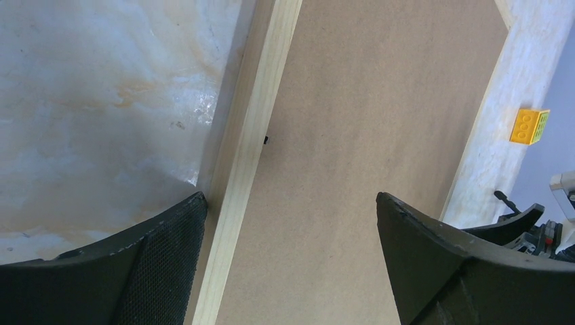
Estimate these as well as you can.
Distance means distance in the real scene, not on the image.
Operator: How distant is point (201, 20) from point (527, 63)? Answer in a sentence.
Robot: They're about 23.4 inches apart.
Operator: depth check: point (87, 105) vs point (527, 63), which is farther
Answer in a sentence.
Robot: That would be point (527, 63).
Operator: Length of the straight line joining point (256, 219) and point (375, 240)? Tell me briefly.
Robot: roughly 6.6 inches
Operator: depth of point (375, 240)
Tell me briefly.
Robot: Depth: 11.7 inches.
